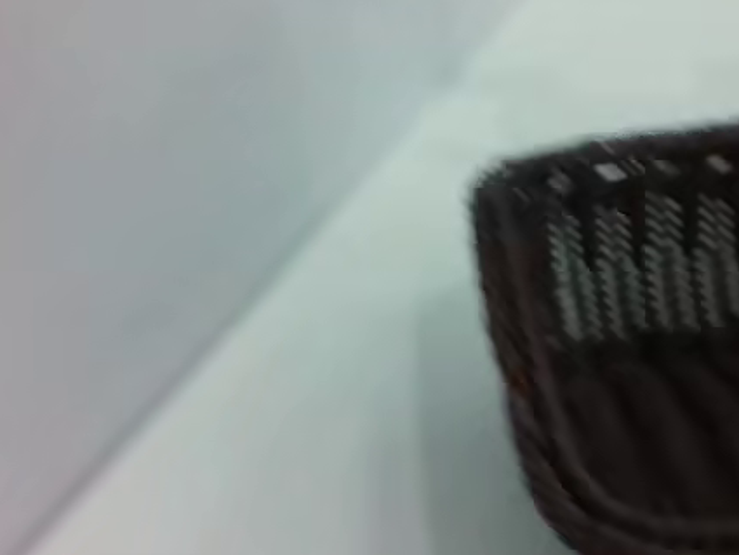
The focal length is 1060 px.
How far does the surface at (0, 122) lie from the point of view of this shot?

Approximately 36.6 cm

Which sits closer to the camera, the surface at (110, 395) or the surface at (442, 2), in this frame?

The surface at (110, 395)

Of the two, the surface at (18, 87) and the surface at (275, 44), which is closest to the camera?

The surface at (18, 87)

Depth of the surface at (659, 187) from the viewer?

Approximately 47.5 cm

Estimate the distance from the camera to the surface at (331, 355).

Approximately 50.8 cm

